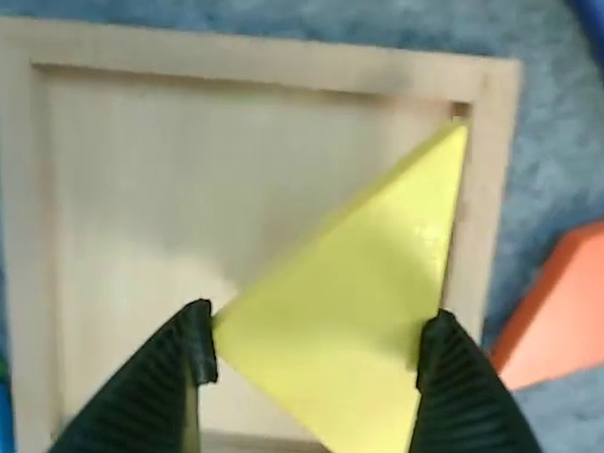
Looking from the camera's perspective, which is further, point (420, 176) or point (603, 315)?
point (603, 315)

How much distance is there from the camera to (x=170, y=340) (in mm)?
102

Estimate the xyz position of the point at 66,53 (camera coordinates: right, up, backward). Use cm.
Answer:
(-5.4, 4.0, -12.6)

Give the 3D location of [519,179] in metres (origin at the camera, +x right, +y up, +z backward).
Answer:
(0.054, 0.012, -0.134)

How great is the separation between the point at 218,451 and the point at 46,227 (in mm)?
76

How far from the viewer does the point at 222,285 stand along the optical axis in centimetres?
14.4

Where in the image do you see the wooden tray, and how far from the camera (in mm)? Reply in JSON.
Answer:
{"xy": [253, 48], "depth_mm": 124}

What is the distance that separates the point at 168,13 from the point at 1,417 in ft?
0.388

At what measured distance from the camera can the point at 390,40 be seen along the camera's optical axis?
12.9 centimetres

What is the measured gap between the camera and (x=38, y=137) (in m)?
0.133

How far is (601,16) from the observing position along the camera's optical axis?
0.383ft

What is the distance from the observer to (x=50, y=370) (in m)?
0.146

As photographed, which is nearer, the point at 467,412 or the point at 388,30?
the point at 467,412

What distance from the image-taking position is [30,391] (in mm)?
147

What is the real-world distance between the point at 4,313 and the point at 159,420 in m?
0.087

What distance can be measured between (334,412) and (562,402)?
71mm

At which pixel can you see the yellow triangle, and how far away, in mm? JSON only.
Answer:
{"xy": [348, 295], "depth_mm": 108}

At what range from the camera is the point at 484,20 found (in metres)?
0.127

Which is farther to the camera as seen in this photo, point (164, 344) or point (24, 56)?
point (24, 56)
